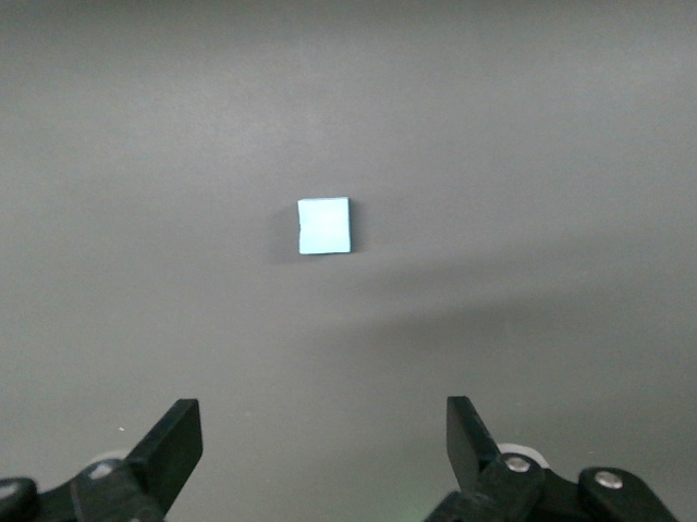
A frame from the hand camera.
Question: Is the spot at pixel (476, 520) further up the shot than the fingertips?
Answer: No.

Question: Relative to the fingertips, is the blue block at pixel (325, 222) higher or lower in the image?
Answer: Higher.

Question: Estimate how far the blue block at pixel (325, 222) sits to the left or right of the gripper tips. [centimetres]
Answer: Left 2.1 cm.

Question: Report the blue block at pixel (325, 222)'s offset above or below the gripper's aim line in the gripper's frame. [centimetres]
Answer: Up 8.3 cm.

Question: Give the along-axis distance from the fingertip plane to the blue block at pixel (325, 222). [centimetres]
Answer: 33.3 cm.

